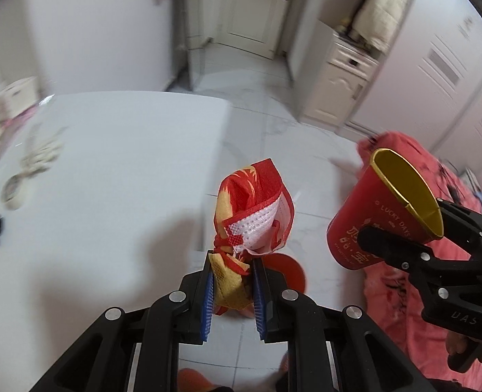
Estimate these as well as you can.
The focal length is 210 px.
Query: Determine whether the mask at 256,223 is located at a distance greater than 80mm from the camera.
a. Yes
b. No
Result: a
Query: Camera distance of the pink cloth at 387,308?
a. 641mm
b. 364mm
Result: a
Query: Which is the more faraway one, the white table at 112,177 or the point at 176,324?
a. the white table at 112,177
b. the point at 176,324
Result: a
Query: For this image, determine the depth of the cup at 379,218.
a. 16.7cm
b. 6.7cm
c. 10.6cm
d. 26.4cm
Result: c
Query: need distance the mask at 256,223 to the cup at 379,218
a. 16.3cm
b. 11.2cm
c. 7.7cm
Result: c
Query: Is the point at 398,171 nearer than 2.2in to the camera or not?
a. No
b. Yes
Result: a
